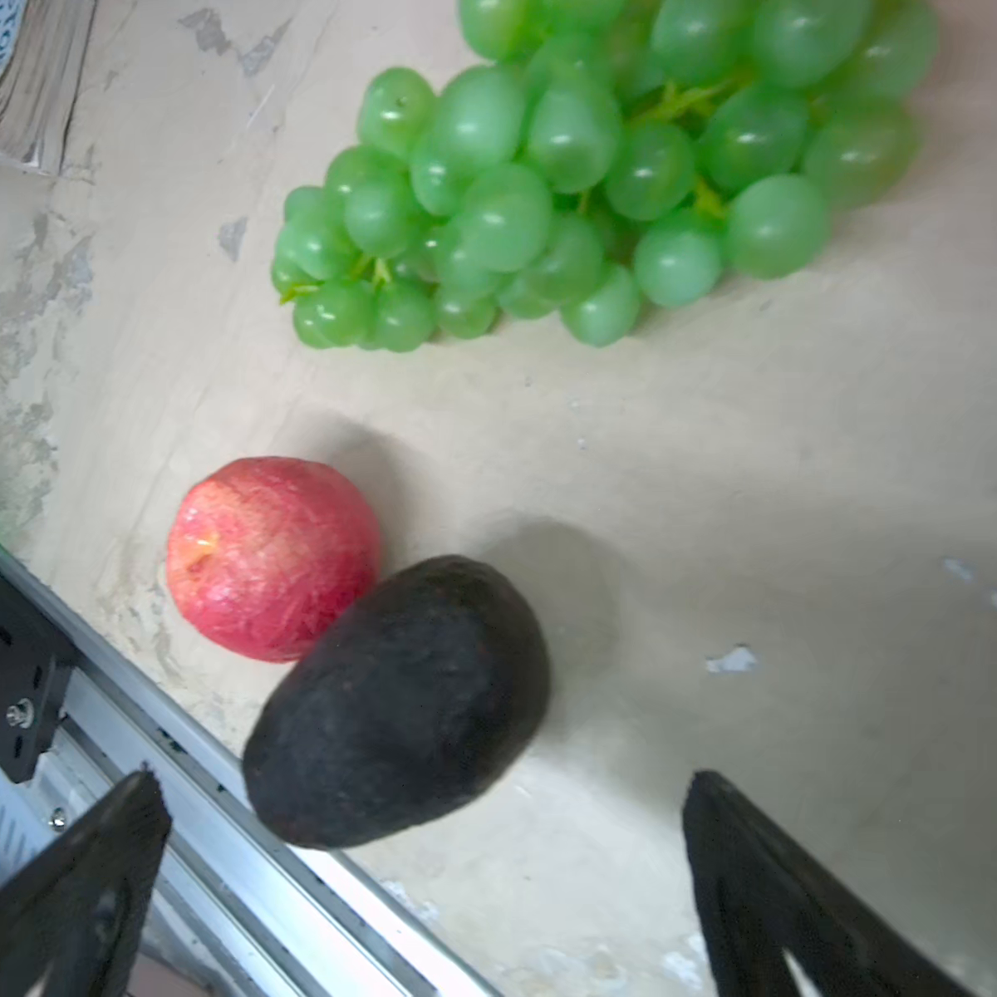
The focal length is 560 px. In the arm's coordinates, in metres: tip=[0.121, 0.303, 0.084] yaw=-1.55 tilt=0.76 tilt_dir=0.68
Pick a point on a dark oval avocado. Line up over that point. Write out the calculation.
Dark oval avocado: at (402, 714)
Going straight down, the gripper lands at: (480, 762)
Offset right in the picture ≈ -0.016 m
Offset up in the picture ≈ 0.008 m
Picture right, in the arm's axes = (cos(yaw), sin(yaw)) = (cos(-1.55), sin(-1.55)) = (0.021, -1.000)
Picture up, in the arm's axes = (-sin(yaw), cos(yaw)) = (1.000, 0.021)
Move = offset right · picture right + offset up · picture up = -0.016 · (0.021, -1.000) + 0.008 · (1.000, 0.021) = (0.008, 0.016) m
Target = tip + move = (0.121, 0.303) + (0.008, 0.016) = (0.129, 0.319) m
Distance to move = √(0.008² + 0.016²) = 0.018 m
Lined up before moving (within 0.02 m)? 0.018 < 0.02, so yes
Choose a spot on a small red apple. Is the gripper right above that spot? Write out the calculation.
Small red apple: at (275, 542)
Going straight down, the gripper lands at: (480, 762)
Offset right in the picture ≈ -0.056 m
Offset up in the picture ≈ 0.043 m
Picture right, in the arm's axes = (cos(yaw), sin(yaw)) = (cos(-1.55), sin(-1.55)) = (0.021, -1.000)
Picture up, in the arm's axes = (-sin(yaw), cos(yaw)) = (1.000, 0.021)
Move = offset right · picture right + offset up · picture up = -0.056 · (0.021, -1.000) + 0.043 · (1.000, 0.021) = (0.042, 0.057) m
Target = tip + move = (0.121, 0.303) + (0.042, 0.057) = (0.163, 0.360) m
Distance to move = √(0.042² + 0.057²) = 0.071 m
Lined up (within 0.02 m)? 0.071 ≥ 0.02, so no
